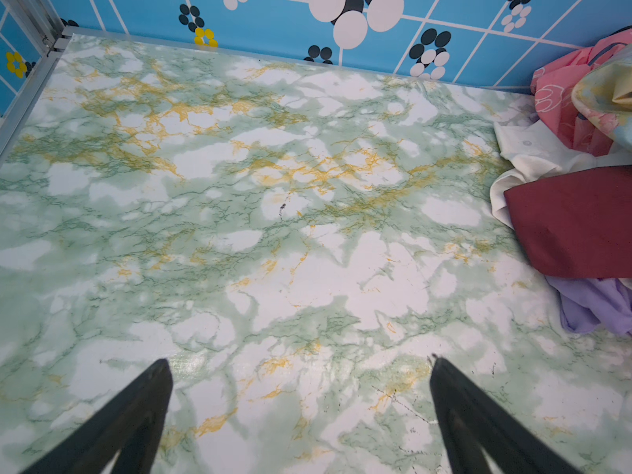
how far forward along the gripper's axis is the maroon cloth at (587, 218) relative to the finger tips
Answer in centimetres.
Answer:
about 23.0 cm
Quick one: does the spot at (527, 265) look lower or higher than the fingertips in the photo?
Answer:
higher
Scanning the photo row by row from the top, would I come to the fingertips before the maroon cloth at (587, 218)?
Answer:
no
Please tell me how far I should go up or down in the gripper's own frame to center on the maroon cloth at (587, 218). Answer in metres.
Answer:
0.058 m down
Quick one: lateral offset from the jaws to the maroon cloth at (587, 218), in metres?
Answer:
0.364 m to the right
